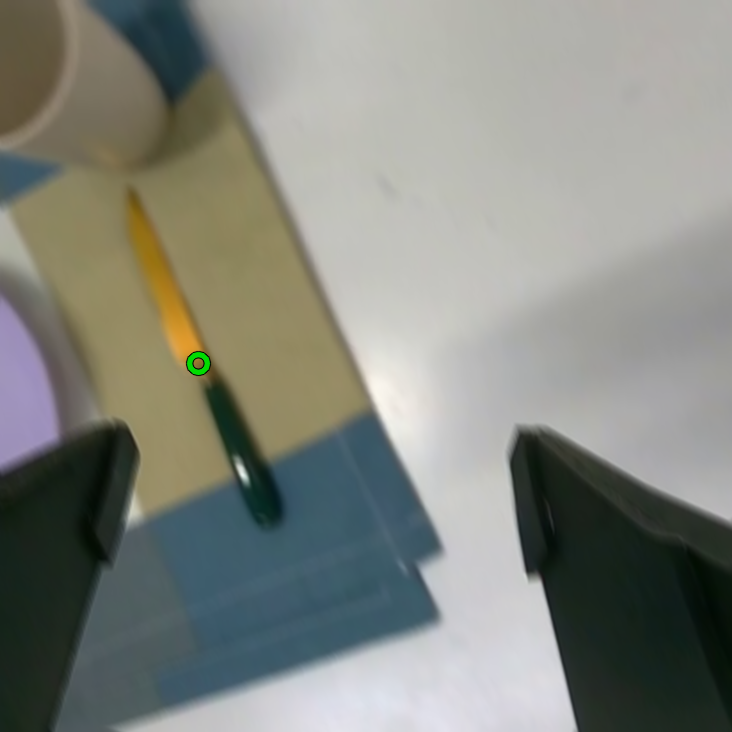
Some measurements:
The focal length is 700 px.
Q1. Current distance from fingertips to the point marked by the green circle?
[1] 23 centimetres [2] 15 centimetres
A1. 1

